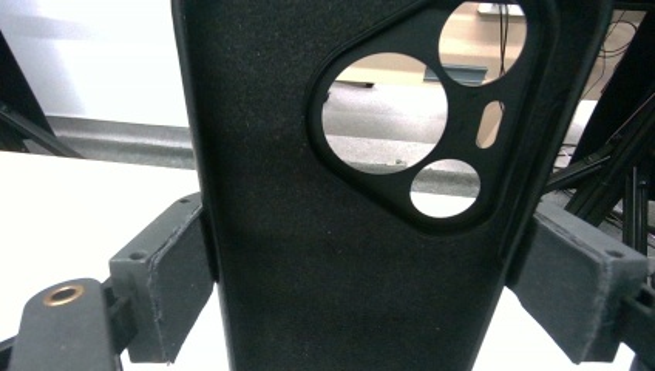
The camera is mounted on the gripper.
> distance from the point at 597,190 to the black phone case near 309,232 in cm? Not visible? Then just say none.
126.4cm.
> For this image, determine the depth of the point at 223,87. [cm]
6.4cm.
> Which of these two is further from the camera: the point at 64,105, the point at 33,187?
The point at 64,105.
